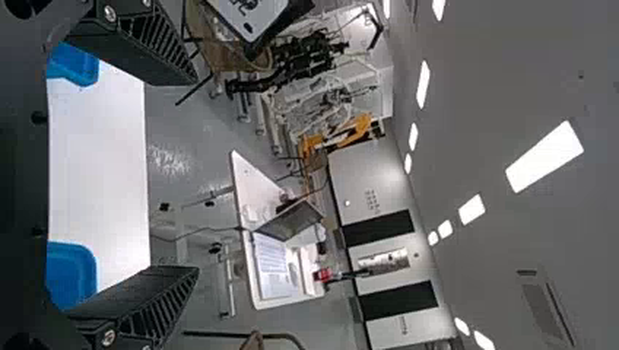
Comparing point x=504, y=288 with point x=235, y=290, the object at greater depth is point x=504, y=288.
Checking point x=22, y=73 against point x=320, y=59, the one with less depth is point x=22, y=73.
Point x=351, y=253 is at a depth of 897 centimetres.
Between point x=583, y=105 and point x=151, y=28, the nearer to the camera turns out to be point x=151, y=28.
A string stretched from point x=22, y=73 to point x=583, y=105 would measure 295 centimetres.
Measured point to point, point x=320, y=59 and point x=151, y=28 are 329 centimetres apart.
